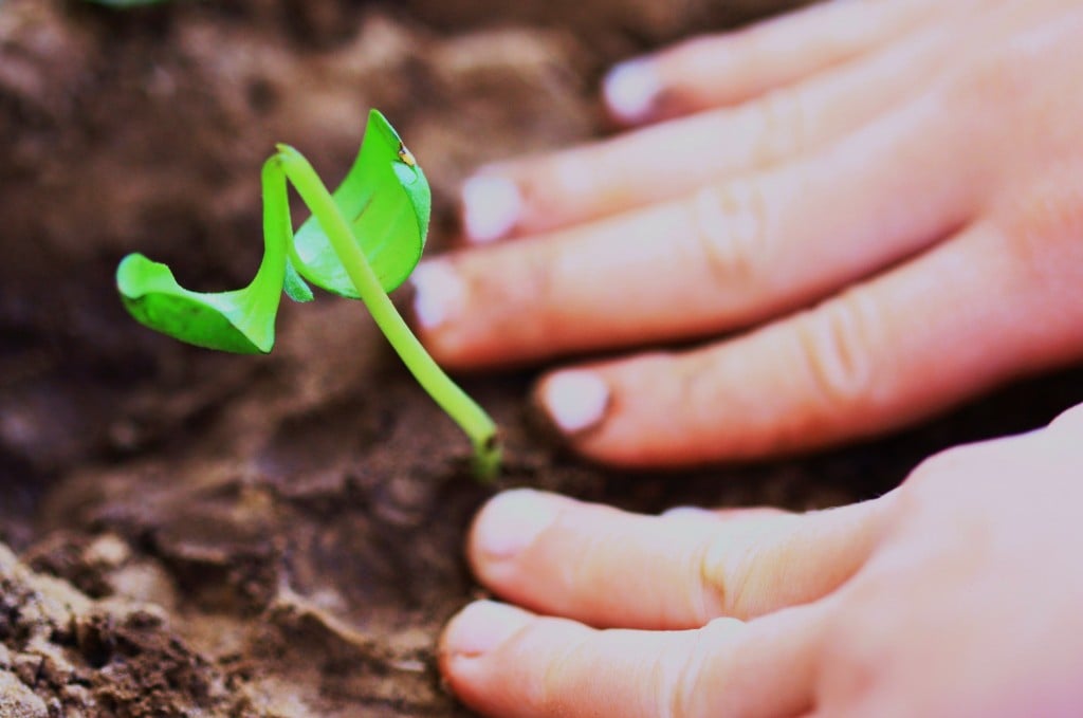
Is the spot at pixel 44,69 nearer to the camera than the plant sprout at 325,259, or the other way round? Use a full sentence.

Looking at the plant sprout at 325,259 and the spot at pixel 44,69, what sits nearer the lens is the plant sprout at 325,259.

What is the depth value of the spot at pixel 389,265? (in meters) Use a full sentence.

The camera sees the spot at pixel 389,265 at a depth of 0.183 meters.

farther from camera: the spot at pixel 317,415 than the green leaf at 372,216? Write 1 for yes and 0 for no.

1

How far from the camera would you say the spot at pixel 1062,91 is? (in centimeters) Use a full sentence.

The spot at pixel 1062,91 lies at roughly 22.0 centimeters from the camera.

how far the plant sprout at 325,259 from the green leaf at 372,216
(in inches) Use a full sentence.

The 3D distance between the plant sprout at 325,259 and the green leaf at 372,216 comes to 0.3 inches.

